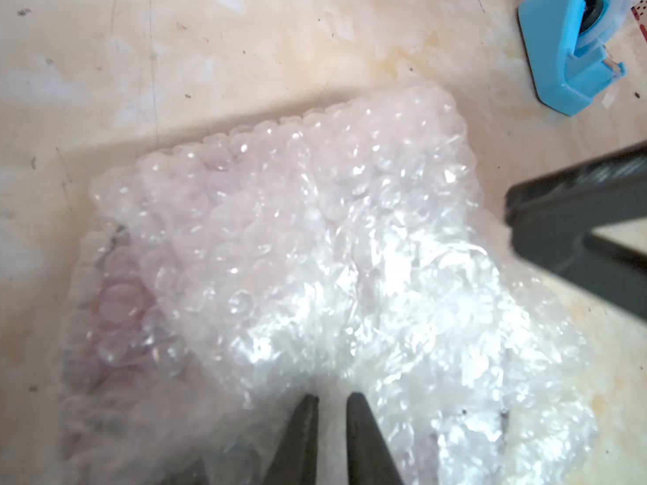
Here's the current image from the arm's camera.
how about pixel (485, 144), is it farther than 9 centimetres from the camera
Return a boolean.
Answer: true
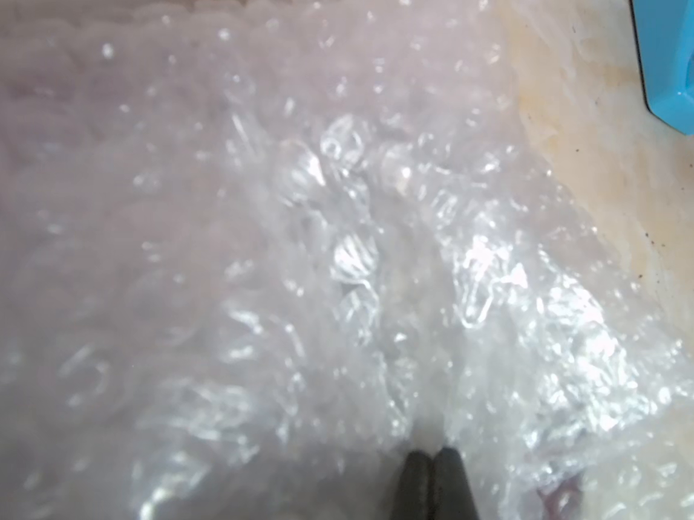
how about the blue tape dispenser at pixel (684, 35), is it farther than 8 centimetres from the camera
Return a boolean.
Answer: true
